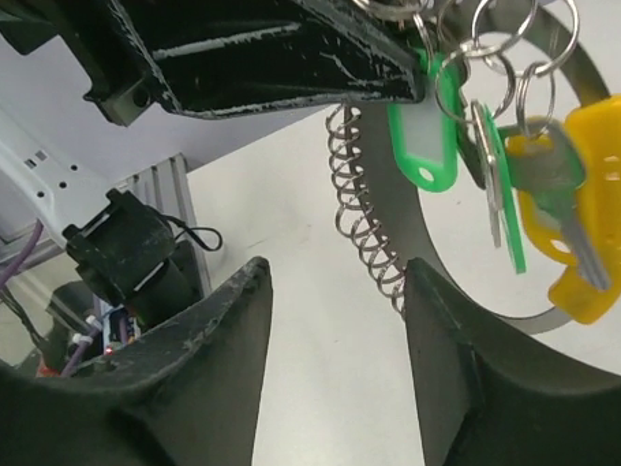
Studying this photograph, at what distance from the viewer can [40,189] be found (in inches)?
17.56

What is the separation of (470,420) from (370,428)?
0.354m

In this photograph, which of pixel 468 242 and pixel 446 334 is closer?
pixel 446 334

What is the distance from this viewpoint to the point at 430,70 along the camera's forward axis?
0.132 meters

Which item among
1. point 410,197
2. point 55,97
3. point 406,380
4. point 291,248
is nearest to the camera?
point 410,197

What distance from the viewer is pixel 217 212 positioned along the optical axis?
66.9 cm

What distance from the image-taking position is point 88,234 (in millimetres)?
458

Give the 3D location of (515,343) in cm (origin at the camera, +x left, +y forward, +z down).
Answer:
(-3.4, 8.6, 1.8)

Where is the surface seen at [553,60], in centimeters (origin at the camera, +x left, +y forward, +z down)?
(-5.4, 11.2, -3.8)

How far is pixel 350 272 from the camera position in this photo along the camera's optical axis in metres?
0.526

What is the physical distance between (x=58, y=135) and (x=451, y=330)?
76.2 cm

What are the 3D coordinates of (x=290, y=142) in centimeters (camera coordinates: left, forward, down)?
(2.7, 72.6, -12.4)

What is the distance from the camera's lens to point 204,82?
0.167 m

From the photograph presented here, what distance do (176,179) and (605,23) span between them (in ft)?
2.048

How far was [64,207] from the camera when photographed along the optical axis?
451 millimetres

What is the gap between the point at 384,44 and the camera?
0.130 metres

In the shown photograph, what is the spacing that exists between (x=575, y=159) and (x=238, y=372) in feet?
0.293

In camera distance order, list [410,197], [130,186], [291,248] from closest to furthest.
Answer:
[410,197] → [291,248] → [130,186]

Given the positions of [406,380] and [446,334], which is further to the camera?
[406,380]

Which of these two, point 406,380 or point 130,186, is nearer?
point 406,380

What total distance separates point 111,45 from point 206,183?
0.566 m

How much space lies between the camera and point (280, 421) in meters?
0.440

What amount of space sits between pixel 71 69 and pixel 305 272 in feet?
1.379
